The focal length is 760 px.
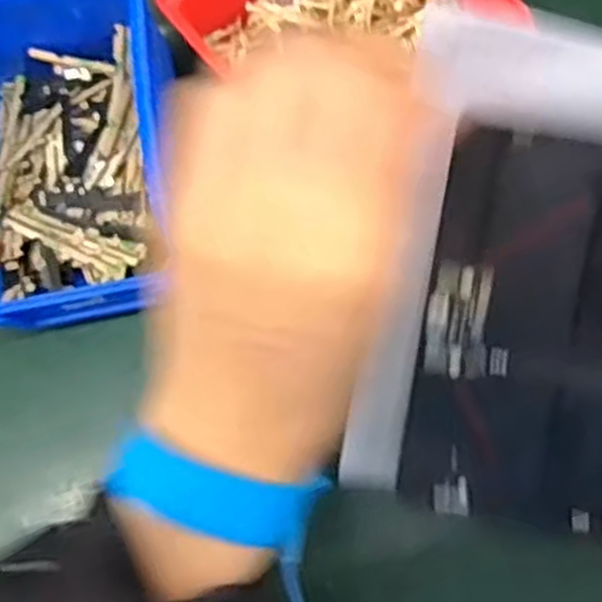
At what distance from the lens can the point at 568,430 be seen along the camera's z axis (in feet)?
0.950

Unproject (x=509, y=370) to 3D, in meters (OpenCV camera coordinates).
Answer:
(0.081, 0.026, 0.284)

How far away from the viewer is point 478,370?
0.935ft

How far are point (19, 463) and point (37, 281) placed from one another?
84mm

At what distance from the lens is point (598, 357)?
0.278 metres

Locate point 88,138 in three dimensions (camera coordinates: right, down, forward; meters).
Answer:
(-0.098, -0.080, 0.386)

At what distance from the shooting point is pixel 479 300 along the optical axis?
10.95 inches

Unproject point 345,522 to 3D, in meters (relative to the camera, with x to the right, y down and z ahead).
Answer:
(0.023, 0.098, 0.352)

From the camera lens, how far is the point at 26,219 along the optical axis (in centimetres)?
37.6

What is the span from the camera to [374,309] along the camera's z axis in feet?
0.668

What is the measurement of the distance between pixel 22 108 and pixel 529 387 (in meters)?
0.282

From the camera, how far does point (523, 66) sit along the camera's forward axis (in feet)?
0.775

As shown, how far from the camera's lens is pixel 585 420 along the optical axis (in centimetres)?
28.8

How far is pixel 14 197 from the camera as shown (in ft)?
1.245
